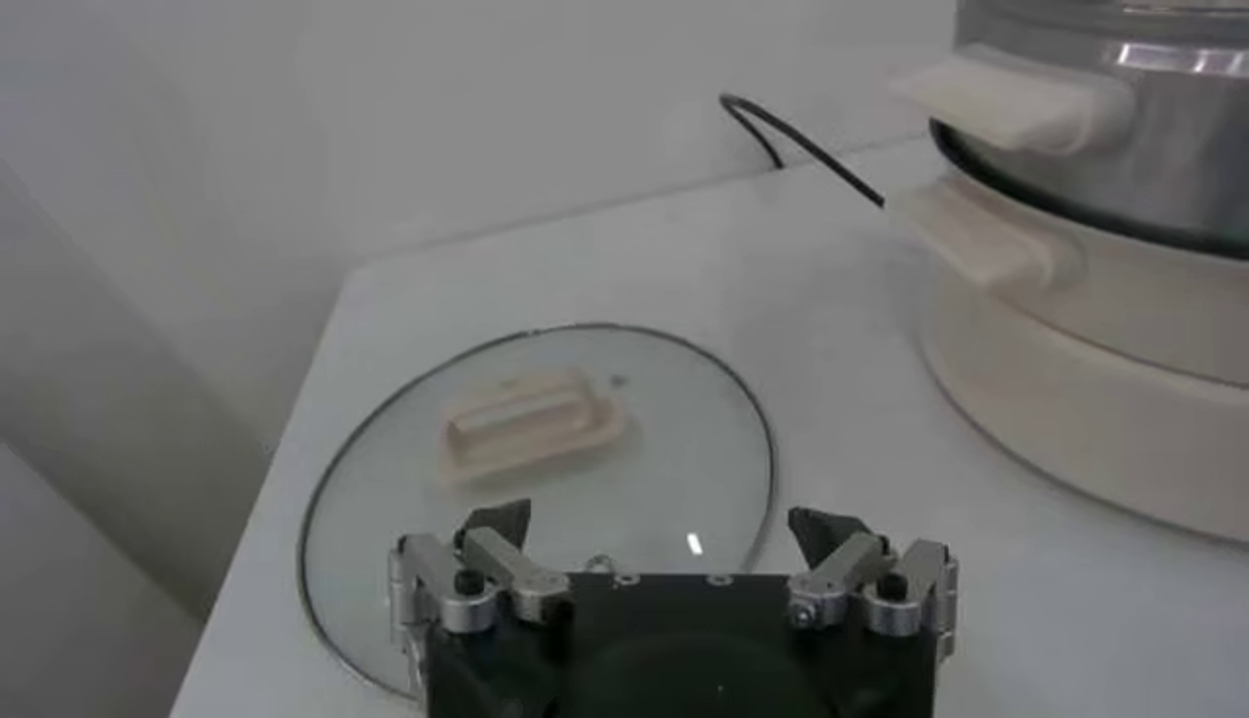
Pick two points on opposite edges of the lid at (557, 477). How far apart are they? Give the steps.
True size ≈ 28.2 cm
Edge pixels: (300, 572), (756, 405)
Size in the image = sqrt((756 - 300)^2 + (572 - 405)^2) = 486 px
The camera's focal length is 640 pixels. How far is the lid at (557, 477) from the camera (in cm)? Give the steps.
Depth = focal length * true size / size in the image = 640 * 28.2 / 486 = 37.1 cm
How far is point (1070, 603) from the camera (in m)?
0.281
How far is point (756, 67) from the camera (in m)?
0.613
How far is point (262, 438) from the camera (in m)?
0.755
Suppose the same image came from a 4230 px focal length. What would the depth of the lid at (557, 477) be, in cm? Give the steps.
Depth = focal length * true size / size in the image = 4230 * 28.2 / 486 = 245.4 cm
